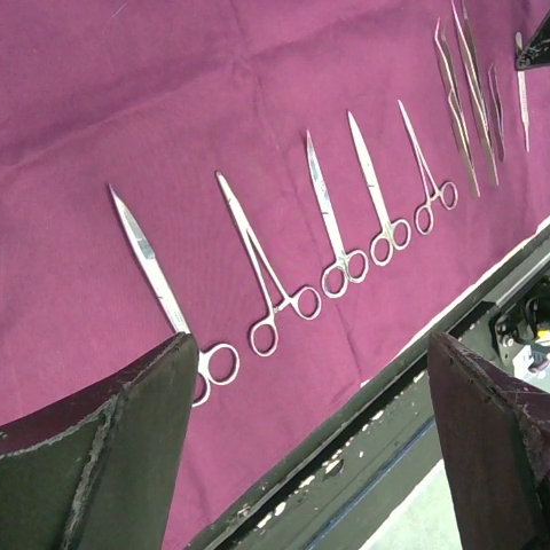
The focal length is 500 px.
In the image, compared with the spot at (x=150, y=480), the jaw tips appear higher.
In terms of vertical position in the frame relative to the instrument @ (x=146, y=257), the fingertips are further down.
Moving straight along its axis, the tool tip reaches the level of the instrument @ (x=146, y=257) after 5.0 in.
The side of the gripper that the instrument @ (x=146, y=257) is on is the left.
